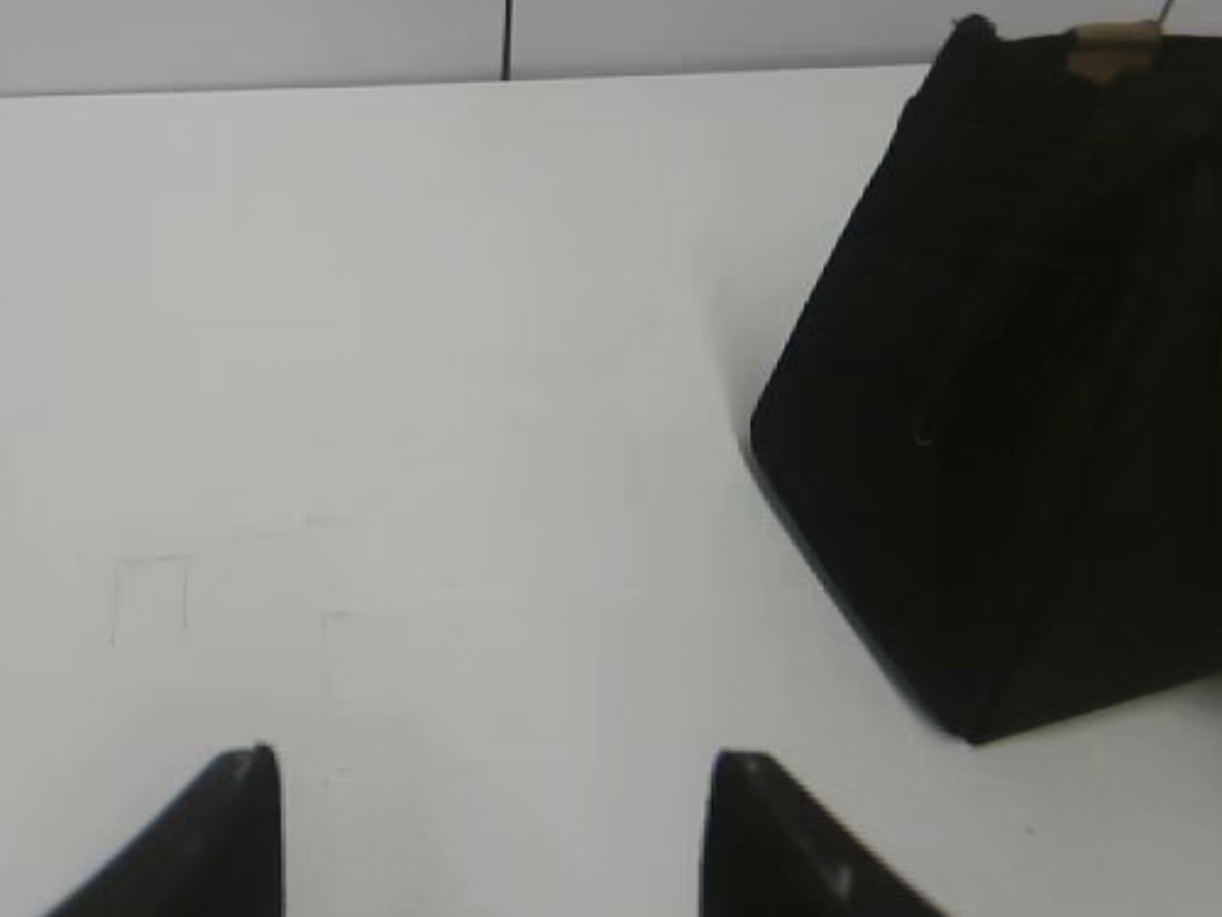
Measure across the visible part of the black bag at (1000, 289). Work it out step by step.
True span ≈ 21.3 cm
Edge pixels: (1000, 42), (1000, 734)
Span in pixels = 734 − 42 = 692 px
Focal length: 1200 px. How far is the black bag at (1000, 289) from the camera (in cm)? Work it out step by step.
Depth = focal length × true span ÷ span in pixels = 1200 × 21.3 ÷ 692 = 36.9 cm
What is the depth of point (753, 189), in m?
0.621
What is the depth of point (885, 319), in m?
0.413
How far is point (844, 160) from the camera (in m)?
0.640
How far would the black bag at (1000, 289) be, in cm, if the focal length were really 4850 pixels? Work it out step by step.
Depth = focal length × true span ÷ span in pixels = 4850 × 21.3 ÷ 692 = 149.3 cm
